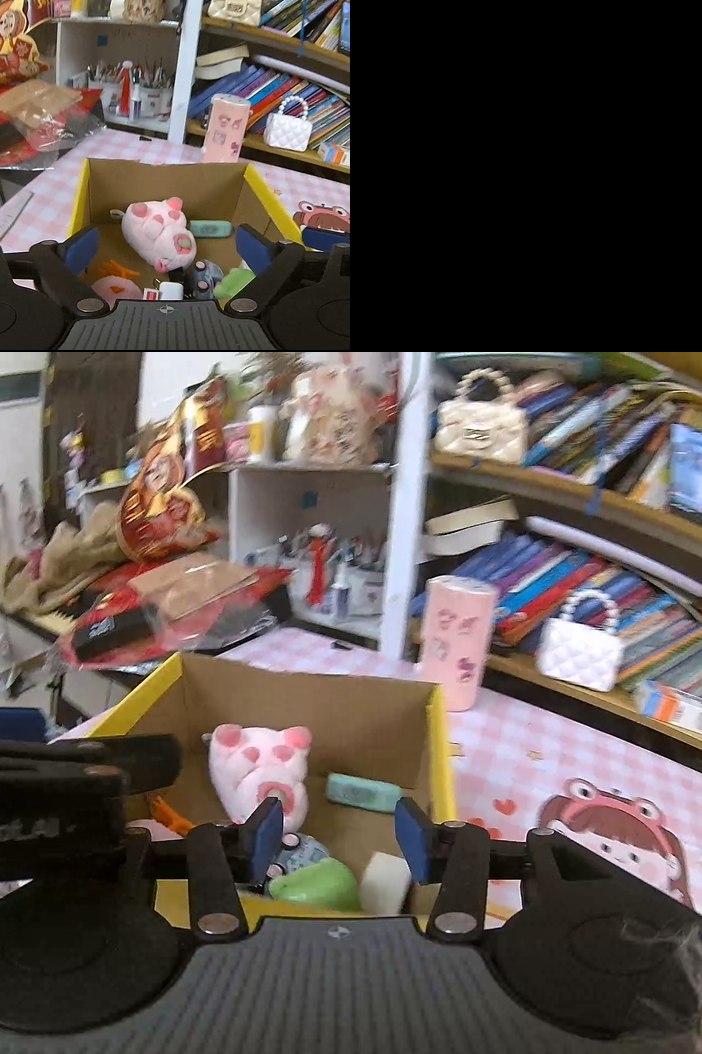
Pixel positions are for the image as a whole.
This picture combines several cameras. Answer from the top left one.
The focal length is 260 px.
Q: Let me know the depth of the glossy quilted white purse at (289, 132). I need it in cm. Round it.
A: Somewhere near 63cm.
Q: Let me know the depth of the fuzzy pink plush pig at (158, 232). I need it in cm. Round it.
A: Somewhere near 31cm.
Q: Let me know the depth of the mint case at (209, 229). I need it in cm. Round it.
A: Somewhere near 39cm.
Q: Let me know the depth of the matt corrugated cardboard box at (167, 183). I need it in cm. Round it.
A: Somewhere near 37cm.
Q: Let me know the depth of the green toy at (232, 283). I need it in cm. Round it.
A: Somewhere near 25cm.
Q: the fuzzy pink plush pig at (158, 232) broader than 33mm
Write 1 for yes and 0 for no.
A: 1
